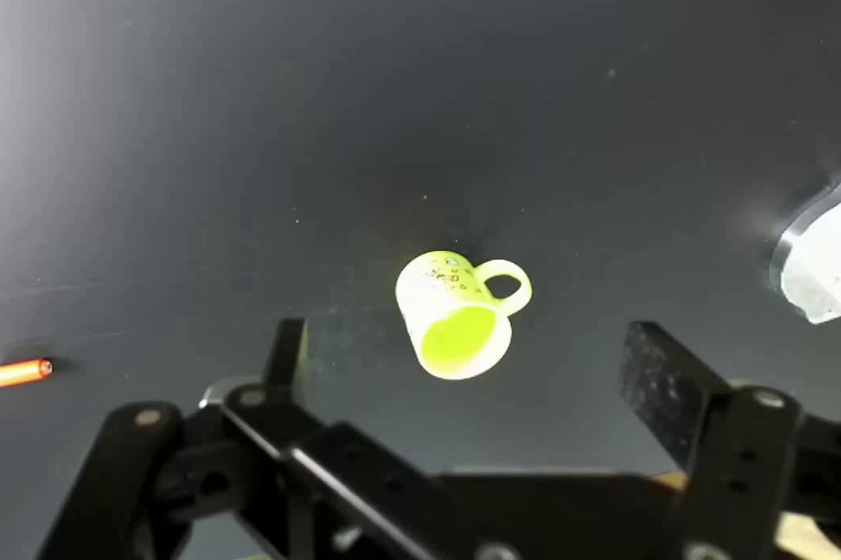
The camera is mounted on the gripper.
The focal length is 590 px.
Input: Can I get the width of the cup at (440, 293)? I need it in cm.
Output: 10.5 cm
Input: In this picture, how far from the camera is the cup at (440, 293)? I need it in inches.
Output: 20.5 in
